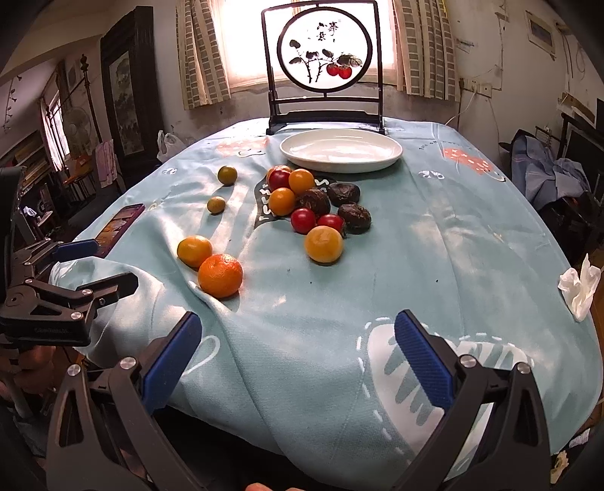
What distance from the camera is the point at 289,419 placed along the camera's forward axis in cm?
11.4

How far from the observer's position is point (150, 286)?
214 millimetres

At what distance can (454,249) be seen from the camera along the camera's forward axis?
8.94 inches

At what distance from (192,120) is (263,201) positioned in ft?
5.009

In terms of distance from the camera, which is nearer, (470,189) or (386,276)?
(386,276)

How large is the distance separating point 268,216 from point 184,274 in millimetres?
142

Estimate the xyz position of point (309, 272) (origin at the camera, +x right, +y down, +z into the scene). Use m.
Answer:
(0.011, 0.026, 0.230)

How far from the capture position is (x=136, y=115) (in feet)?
3.949

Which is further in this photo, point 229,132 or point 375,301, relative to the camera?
point 229,132

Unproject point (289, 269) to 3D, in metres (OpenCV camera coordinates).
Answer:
(-0.010, 0.023, 0.236)

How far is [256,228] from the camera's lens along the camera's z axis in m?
0.296

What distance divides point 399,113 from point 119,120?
81.01 inches

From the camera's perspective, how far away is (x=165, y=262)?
26.5 cm

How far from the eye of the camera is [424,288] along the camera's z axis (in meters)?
0.196

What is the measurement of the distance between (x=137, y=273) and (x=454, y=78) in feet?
4.443

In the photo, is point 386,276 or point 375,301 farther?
point 386,276

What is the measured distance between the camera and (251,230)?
0.296 meters

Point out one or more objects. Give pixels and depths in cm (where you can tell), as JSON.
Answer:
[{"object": "orange tangerine", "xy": [220, 275], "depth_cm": 20.3}, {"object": "yellow-orange fruit", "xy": [195, 251], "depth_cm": 23.9}, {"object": "crumpled white tissue", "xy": [579, 285]}, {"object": "empty white plate", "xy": [341, 149], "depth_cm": 49.0}]
